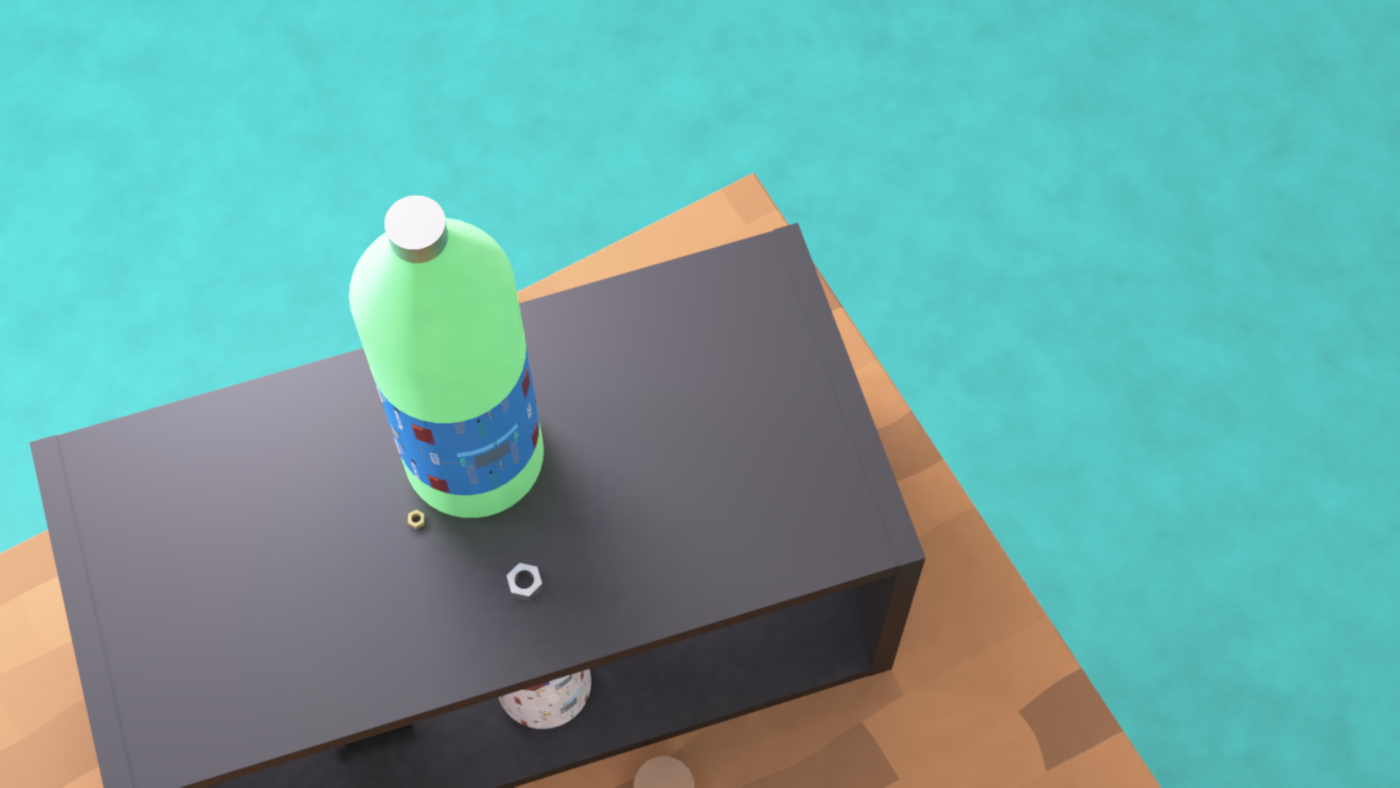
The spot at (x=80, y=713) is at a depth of 1.55 meters.
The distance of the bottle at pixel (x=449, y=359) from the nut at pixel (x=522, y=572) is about 0.23 meters.
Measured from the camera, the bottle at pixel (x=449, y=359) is 1.13 meters away.
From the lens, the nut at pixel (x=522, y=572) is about 1.32 meters away.
